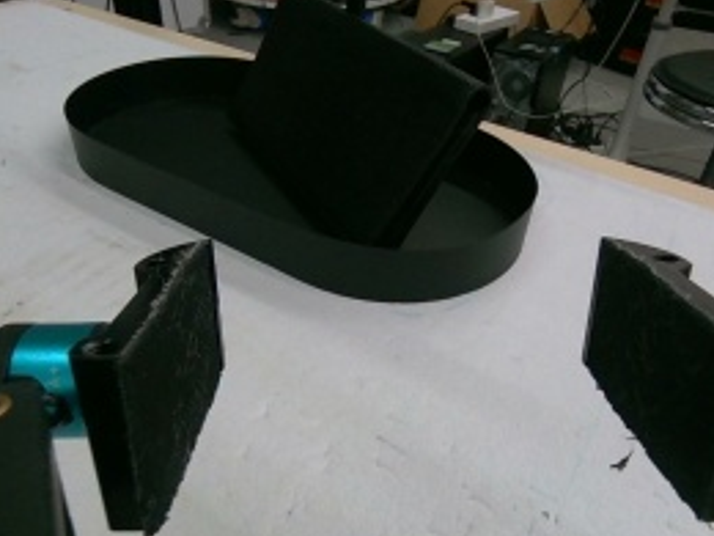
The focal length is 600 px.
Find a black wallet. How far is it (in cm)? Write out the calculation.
Location: (358, 114)
Opposite edges: (299, 213), (391, 38)
Apparent span = √((391 - 299)² + (213 - 38)²) = 198 px
Real span ≈ 10.1 cm
Distance = focal length · real span / apparent span = 600 · 10.1 / 198 = 30.6 cm
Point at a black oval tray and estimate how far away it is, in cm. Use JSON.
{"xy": [160, 149], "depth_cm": 37.9}
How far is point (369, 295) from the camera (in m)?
0.272
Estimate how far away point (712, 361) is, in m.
0.080
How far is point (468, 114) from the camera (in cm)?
26.4
